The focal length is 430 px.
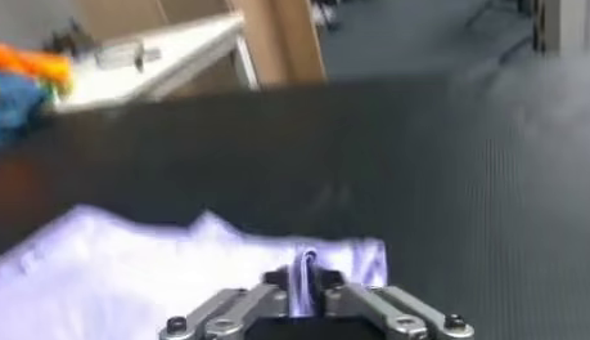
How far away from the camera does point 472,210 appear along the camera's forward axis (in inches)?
10.76

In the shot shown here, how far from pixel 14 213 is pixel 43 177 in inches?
3.12

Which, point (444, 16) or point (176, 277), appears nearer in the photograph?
point (176, 277)

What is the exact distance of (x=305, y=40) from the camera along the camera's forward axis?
7.258 feet

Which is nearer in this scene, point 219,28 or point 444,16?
point 219,28

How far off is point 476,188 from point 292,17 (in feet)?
6.830

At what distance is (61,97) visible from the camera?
2.942 ft

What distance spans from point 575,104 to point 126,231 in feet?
1.237

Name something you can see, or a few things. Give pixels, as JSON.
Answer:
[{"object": "T-shirt", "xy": [61, 312]}]

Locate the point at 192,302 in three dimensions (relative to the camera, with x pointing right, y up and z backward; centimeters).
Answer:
(-6.2, -7.9, -25.0)

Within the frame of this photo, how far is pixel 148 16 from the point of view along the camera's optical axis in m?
2.241

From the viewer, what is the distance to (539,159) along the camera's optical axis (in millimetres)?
298

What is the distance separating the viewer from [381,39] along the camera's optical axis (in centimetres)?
331.6

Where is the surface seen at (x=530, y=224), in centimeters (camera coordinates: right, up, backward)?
(13.8, -3.2, -25.1)

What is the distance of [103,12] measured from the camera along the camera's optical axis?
2.292 m

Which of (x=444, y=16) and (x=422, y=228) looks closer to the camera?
(x=422, y=228)

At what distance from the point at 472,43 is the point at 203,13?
1713 millimetres

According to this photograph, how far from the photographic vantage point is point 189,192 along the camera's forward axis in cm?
39.7
